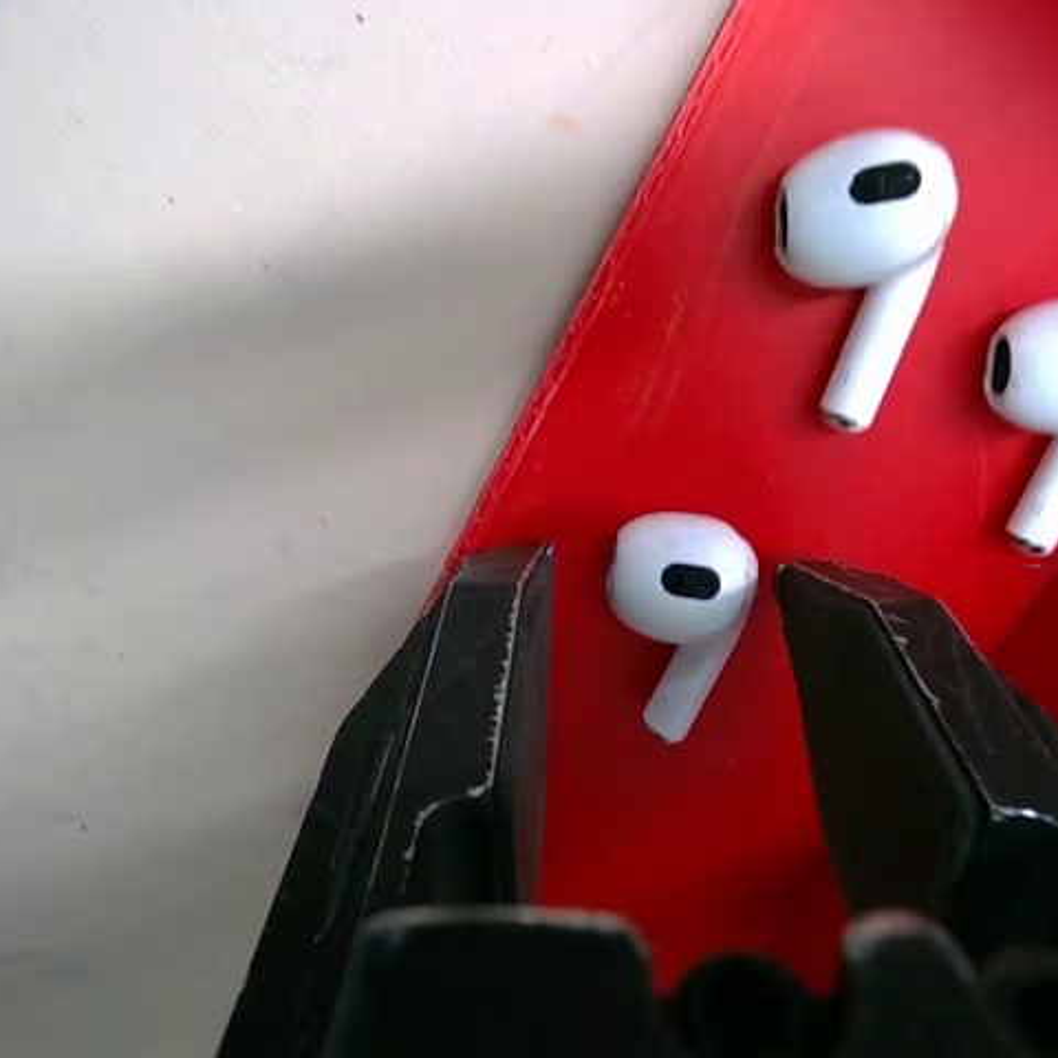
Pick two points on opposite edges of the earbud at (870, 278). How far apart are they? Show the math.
Physical size ≈ 1.7 cm
Endpoints: (777, 247), (925, 297)
Size in the image = √((925 - 777)² + (297 - 247)²) = 156 px
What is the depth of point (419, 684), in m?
0.073
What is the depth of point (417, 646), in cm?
8.2
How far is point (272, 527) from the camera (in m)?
0.108
